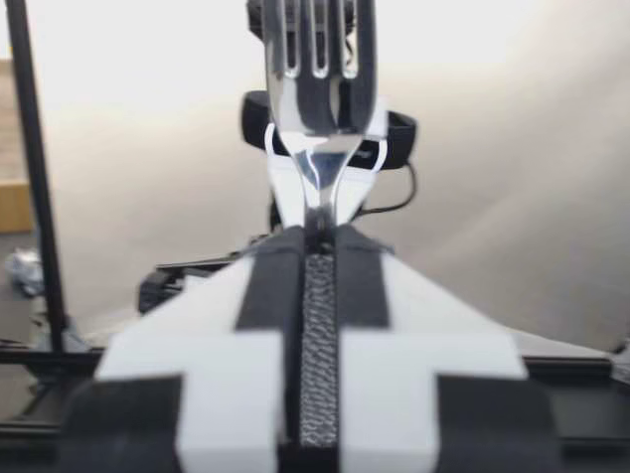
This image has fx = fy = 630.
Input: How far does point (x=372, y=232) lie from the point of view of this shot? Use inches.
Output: 36.2 inches.
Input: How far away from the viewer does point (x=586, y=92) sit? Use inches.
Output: 33.4 inches.
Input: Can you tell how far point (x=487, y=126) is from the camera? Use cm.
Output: 86.3 centimeters.
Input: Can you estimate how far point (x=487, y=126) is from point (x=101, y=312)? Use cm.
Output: 57.4 centimeters.
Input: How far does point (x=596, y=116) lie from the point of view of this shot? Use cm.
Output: 85.7 centimeters.
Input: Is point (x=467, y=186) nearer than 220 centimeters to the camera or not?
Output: Yes.
